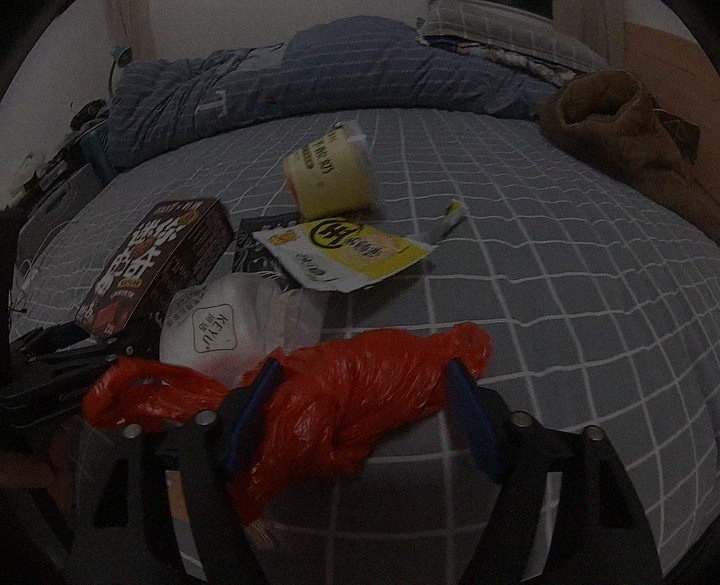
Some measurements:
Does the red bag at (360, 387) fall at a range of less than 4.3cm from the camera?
no

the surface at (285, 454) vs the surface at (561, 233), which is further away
surface at (561, 233)

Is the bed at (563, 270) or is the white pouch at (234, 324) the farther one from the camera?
bed

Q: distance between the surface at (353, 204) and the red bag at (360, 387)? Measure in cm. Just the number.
16.0

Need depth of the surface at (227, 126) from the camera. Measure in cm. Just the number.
65.4

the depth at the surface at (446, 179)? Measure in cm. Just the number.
29.1

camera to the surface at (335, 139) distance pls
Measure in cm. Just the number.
19.7

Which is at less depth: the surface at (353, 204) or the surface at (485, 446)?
surface at (485, 446)

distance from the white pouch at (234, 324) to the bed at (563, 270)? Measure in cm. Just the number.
23.1

